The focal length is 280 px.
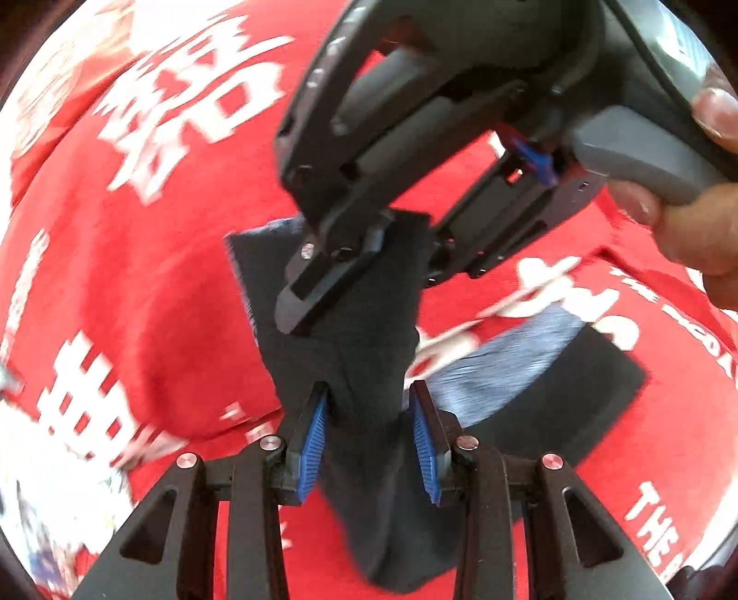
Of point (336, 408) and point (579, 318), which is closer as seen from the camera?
point (336, 408)

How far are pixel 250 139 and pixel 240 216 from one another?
9.3 cm

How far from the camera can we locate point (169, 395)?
306 mm

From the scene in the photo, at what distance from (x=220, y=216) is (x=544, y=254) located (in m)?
0.410

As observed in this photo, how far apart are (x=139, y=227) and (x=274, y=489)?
357mm

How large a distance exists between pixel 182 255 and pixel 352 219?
0.288m

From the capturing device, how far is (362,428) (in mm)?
123

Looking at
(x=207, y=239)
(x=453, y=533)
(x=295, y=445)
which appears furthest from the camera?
(x=207, y=239)

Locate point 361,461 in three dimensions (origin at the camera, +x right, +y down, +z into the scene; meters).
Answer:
(-0.005, 0.072, 0.127)

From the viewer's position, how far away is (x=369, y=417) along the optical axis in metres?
0.122

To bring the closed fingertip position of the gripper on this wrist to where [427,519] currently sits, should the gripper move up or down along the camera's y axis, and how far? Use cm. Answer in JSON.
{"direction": "down", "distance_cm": 15.7}

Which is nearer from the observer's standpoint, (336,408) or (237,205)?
(336,408)

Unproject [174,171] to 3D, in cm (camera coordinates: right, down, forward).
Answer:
(-23.6, -17.1, 25.1)

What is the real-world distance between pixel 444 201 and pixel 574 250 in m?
0.220

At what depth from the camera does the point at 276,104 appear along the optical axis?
0.251 m

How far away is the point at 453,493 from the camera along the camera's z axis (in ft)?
0.213

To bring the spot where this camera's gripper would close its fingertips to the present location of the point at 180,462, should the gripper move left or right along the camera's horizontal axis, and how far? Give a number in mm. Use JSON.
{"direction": "left", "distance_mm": 57}

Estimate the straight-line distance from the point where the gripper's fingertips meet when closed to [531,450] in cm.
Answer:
19.8

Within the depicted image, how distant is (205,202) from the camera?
0.264 m

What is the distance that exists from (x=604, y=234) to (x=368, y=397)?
0.477 metres

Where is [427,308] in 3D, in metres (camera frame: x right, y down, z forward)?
(0.066, -0.006, 0.331)

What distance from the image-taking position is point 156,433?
320mm

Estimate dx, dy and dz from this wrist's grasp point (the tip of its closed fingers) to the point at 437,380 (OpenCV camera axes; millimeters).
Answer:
(74, 40, 180)

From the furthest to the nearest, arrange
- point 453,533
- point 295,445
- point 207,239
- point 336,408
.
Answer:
point 207,239 → point 453,533 → point 336,408 → point 295,445

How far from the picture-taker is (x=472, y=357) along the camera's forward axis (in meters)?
0.315

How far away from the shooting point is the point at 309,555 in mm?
222
